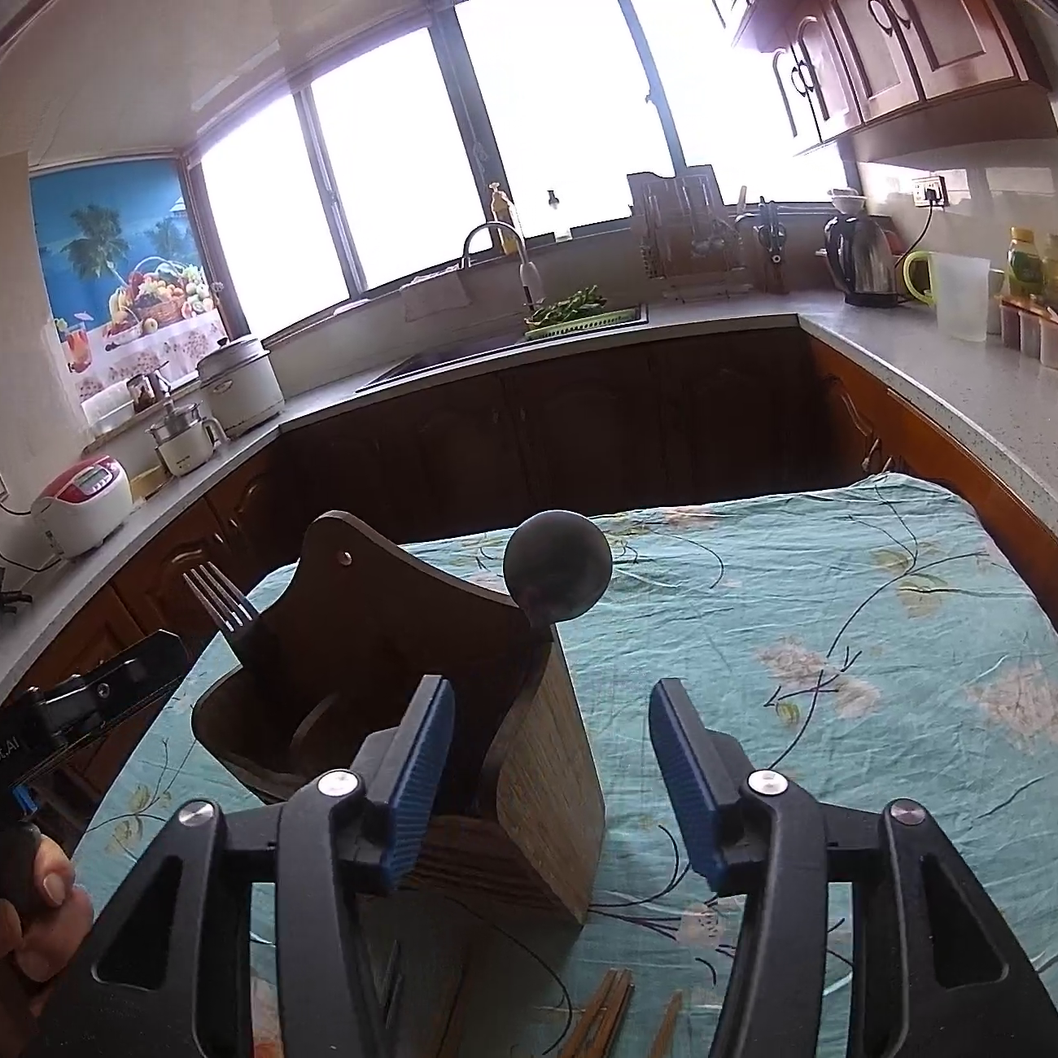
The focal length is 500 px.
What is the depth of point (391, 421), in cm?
123.9
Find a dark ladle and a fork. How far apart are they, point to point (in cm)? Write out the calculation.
Dark ladle: at (557, 576), depth ≈ 16.2 cm
Fork: at (226, 607), depth ≈ 19.7 cm
Offset in the image plane ≈ 15.2 cm
Depth offset = 19.7 - 16.2 = 3.5 cm
Distance = √(offset in the image plane² + depth offset²) = √(15.2² + 3.5²) = 15.6 cm
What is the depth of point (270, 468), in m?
1.277
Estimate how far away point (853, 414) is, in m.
0.740
